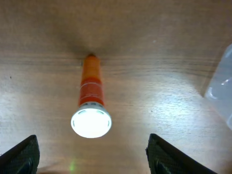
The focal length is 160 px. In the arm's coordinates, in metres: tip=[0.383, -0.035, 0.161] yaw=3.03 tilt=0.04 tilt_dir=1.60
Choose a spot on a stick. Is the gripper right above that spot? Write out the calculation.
Stick: at (91, 104)
Spot straight below the gripper: (93, 94)
Gap right in the picture ~ -0.003 m
Gap up in the picture ~ -0.002 m
Picture right, in the arm's axes = (cos(yaw), sin(yaw)) = (cos(3.03), sin(3.03)) = (-0.994, 0.111)
Picture up, in the arm's axes = (-sin(yaw), cos(yaw)) = (-0.111, -0.994)
Move = gap right * picture right + gap up * picture up = -0.003 * (-0.994, 0.111) + (-0.002) * (-0.111, -0.994) = (0.003, 0.002) m
Target = tip + move = (0.383, -0.035) + (0.003, 0.002) = (0.386, -0.033) m
Distance to move = sqrt(0.003**2 + 0.002**2) = 0.004 m
Lined up (within 0.02 m)? 0.004 < 0.02, so yes
